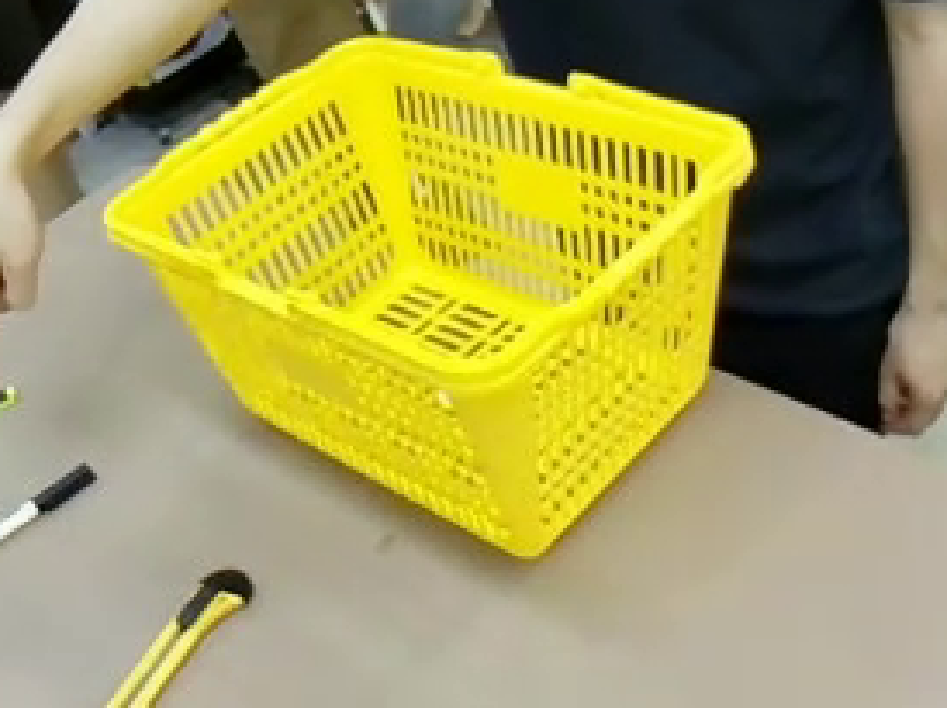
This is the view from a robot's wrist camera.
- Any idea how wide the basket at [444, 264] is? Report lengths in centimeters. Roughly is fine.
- I'd put it at 37 cm.
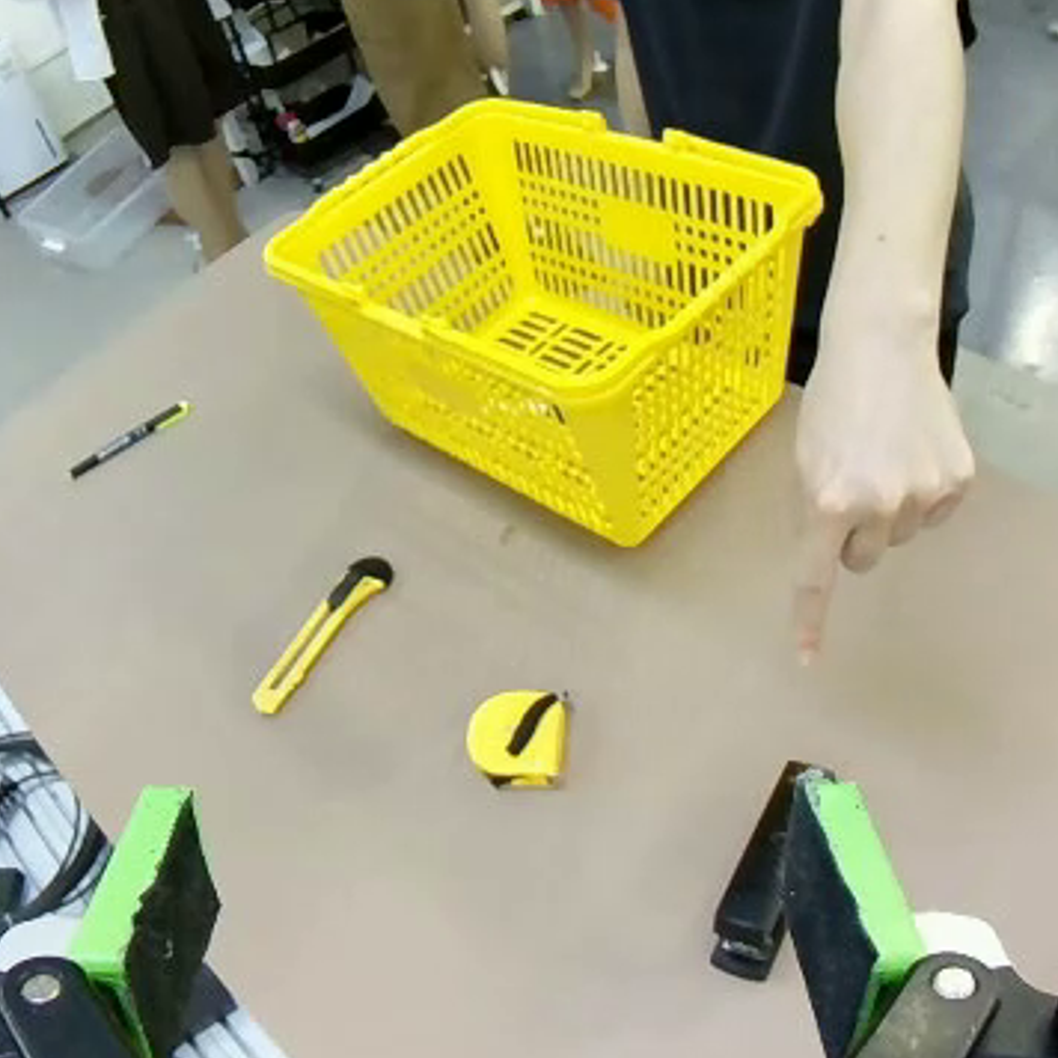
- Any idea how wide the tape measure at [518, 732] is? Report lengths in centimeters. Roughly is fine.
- I'd put it at 6 cm.
